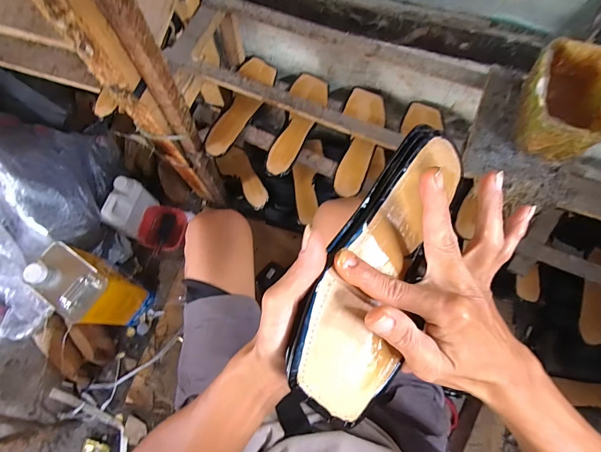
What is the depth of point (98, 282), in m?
0.740
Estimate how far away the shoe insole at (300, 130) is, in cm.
70.4
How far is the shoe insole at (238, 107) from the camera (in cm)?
71.7
